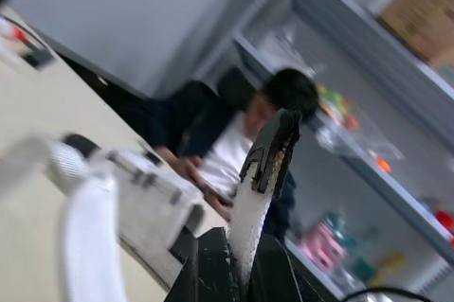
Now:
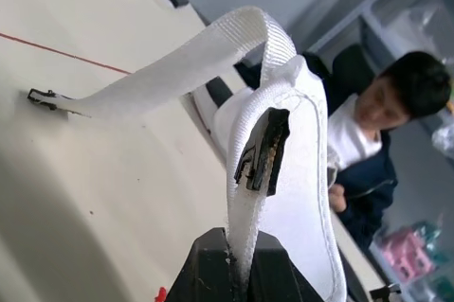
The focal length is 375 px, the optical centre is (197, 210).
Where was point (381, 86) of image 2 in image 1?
[261, 103]
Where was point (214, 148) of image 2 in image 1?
hidden
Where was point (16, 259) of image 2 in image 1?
out of view
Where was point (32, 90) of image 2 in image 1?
out of view
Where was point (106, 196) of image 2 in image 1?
out of view
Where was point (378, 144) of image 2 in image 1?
hidden
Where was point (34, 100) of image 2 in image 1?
out of view
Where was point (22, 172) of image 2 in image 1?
out of view
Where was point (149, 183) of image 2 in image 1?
out of view
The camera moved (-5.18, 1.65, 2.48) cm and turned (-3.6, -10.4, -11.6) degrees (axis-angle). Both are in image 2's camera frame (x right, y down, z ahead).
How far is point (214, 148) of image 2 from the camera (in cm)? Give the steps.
Match in image 1: hidden, so can't triangulate
Depth by eye ≈ 33.0 cm
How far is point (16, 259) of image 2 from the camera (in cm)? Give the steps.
Match in image 1: out of view, so can't triangulate
Depth by eye ≈ 11.3 cm
